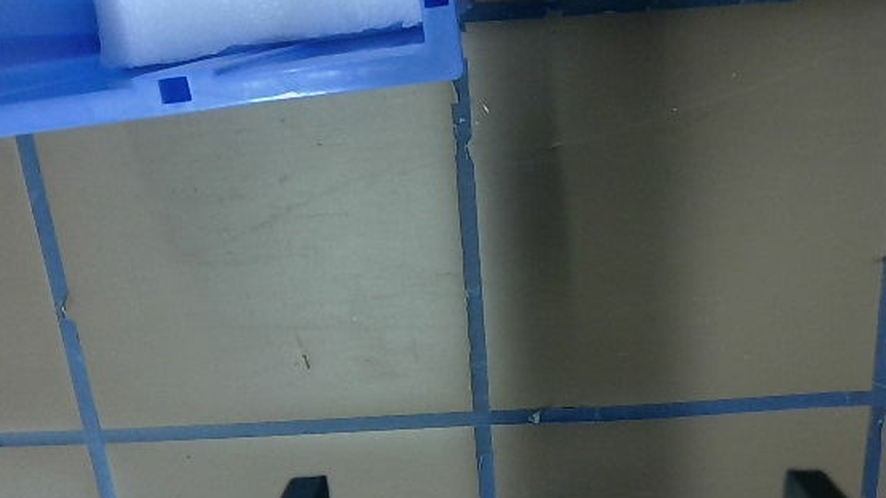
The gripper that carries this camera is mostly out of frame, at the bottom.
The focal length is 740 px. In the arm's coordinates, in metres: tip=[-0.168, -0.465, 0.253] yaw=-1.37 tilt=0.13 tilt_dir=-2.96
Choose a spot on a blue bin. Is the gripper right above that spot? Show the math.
Blue bin: at (43, 79)
Going straight down, the gripper lands at: (518, 215)
Error right in the picture ≈ -0.209 m
Error up in the picture ≈ 0.083 m
Picture right, in the arm's axes = (cos(yaw), sin(yaw)) = (cos(-1.37), sin(-1.37)) = (0.199, -0.980)
Picture up, in the arm's axes = (-sin(yaw), cos(yaw)) = (0.980, 0.199)
Move = error right × picture right + error up × picture up = -0.209 × (0.199, -0.980) + 0.083 × (0.980, 0.199) = (0.040, 0.221) m
Goal = tip + move = (-0.168, -0.465) + (0.040, 0.221) = (-0.128, -0.244) m
Length of the move = √(0.040² + 0.221²) = 0.225 m
Lined up (within 0.02 m)? 0.225 ≥ 0.02, so no
